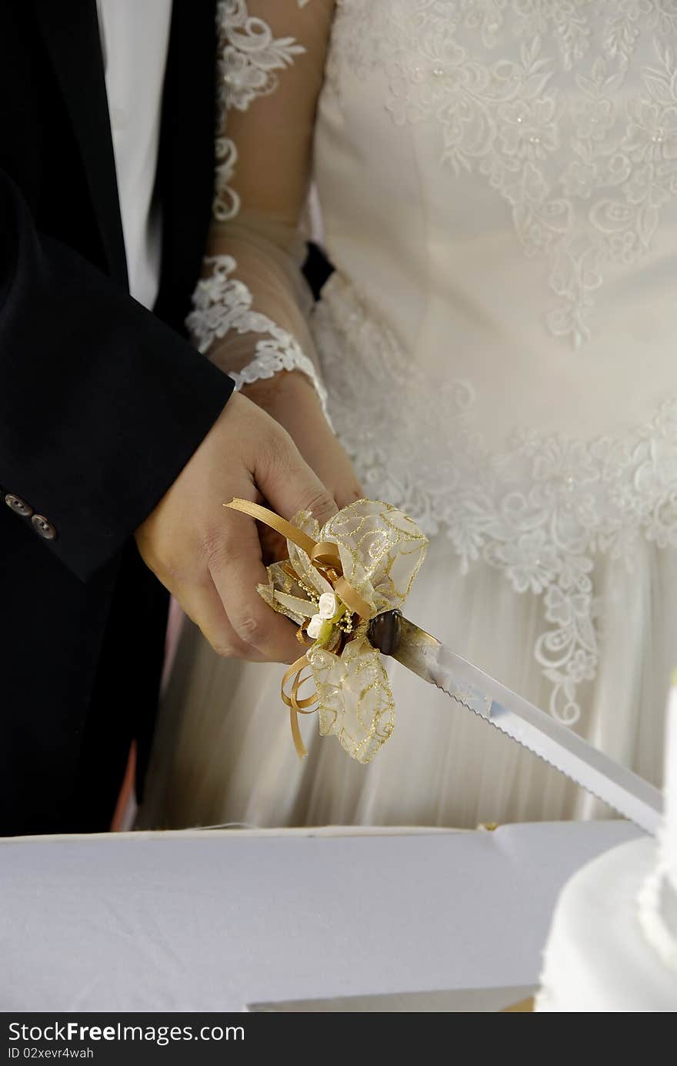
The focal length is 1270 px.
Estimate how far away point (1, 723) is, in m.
0.728
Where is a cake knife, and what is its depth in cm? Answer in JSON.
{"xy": [518, 720], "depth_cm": 54.7}
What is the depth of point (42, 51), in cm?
63.9
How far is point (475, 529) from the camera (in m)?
0.844
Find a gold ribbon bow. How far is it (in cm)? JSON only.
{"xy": [356, 595], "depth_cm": 58.4}
